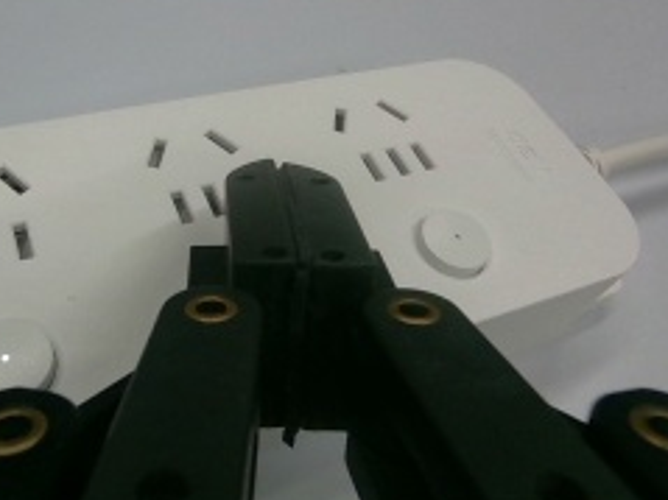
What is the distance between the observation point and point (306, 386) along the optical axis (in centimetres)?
8.8

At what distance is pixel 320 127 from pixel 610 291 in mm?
89

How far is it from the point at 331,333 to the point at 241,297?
0.048ft

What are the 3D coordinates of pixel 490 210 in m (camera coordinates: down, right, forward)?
(-0.008, 0.033, 0.137)

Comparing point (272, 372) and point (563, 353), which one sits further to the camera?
point (563, 353)

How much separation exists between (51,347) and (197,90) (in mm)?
111

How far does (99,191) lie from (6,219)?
0.018 meters

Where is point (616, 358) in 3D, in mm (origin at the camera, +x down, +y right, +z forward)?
(27, 68, 162)

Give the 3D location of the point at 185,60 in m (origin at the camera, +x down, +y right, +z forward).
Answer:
(-0.060, -0.047, 0.187)

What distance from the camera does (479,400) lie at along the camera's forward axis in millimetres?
66

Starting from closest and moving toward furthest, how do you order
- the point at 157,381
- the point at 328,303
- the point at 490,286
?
the point at 157,381 < the point at 328,303 < the point at 490,286

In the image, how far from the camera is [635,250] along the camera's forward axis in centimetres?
14.1

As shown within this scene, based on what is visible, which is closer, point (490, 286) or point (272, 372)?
point (272, 372)

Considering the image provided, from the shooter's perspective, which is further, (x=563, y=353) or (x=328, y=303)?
(x=563, y=353)

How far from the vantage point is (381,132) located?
0.464 ft

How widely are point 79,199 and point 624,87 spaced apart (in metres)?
0.202

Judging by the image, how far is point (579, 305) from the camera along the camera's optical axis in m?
0.142

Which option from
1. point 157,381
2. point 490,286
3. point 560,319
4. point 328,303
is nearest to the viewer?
point 157,381

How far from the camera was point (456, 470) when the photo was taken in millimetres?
59

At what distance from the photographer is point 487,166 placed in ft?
0.476

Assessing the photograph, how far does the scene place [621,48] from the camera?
0.825ft

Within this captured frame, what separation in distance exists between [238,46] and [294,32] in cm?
2.3

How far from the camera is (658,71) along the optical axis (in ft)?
0.811
